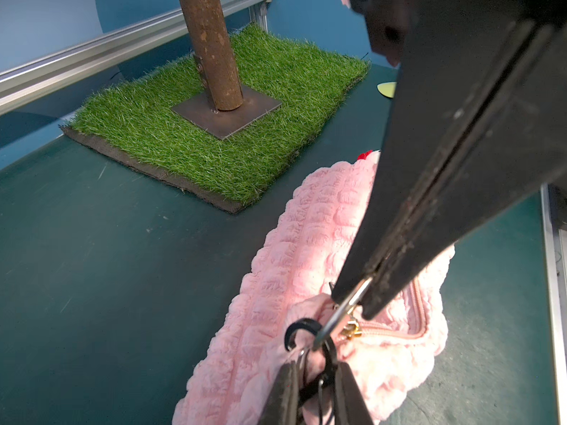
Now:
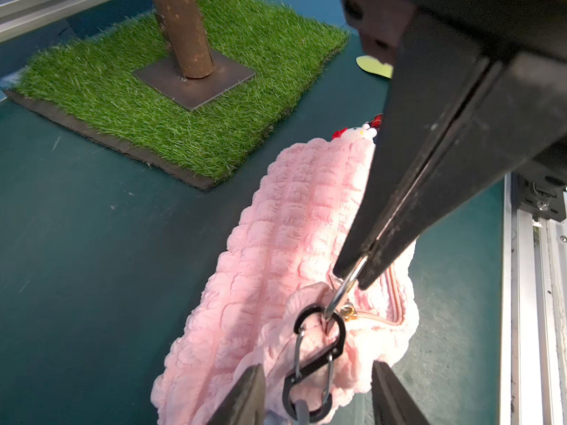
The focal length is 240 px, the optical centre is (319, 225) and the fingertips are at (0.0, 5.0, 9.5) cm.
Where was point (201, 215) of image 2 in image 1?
[229, 238]
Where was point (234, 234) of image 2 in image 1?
[258, 256]
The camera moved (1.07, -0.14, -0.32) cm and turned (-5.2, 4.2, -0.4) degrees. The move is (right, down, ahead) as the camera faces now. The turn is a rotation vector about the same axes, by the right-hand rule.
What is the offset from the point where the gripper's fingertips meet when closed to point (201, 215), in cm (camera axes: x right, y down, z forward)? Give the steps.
In image 1: (229, 238)
Lens distortion: small
With the camera's turn undone = (229, 238) rotated by (5.2, -4.2, 0.4) degrees = (208, 216)
Disparity in x = 208 - 201 = 7 px, too small to triangulate
Depth ≈ 27.0 cm
Right of the camera = (x - centre x) × depth / focal length = (201 - 319) × 27.0 / 240 = -13.3 cm
Down from the camera = (y - centre y) × depth / focal length = (215 - 225) × 27.0 / 240 = -1.1 cm
Offset = (right, down, depth) - fingertips = (-13.3, -1.1, 27.0) - (0.0, 5.0, 9.5) = (-13.3, -6.1, 17.5) cm
Would the fingertips close on that exact spot? no
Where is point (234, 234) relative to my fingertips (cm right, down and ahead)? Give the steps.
In image 1: (258, 256)
Lens distortion: small
With the camera's turn undone = (258, 256) rotated by (5.2, -4.2, 0.4) degrees = (239, 234)
Disparity in x = 239 - 234 = 5 px, too small to triangulate
Depth ≈ 19.0 cm
Right of the camera = (x - centre x) × depth / focal length = (234 - 319) × 19.0 / 240 = -6.7 cm
Down from the camera = (y - centre y) × depth / focal length = (234 - 225) × 19.0 / 240 = 0.7 cm
Offset = (right, down, depth) - fingertips = (-6.7, 0.7, 19.0) - (0.0, 5.0, 9.5) = (-6.7, -4.3, 9.5) cm
Would the fingertips close on that exact spot? no
